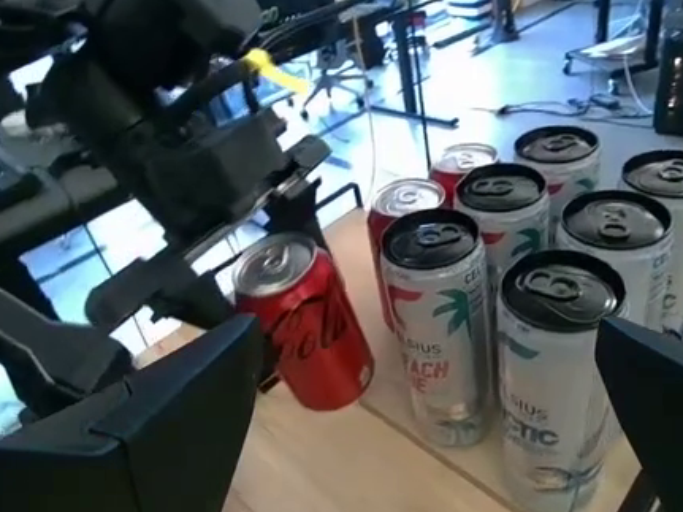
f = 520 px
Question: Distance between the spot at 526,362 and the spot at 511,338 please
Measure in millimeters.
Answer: 13 mm.

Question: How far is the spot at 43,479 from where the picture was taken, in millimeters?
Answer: 50 mm.

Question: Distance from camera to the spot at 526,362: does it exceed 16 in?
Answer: No.

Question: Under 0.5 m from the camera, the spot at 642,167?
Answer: Yes.

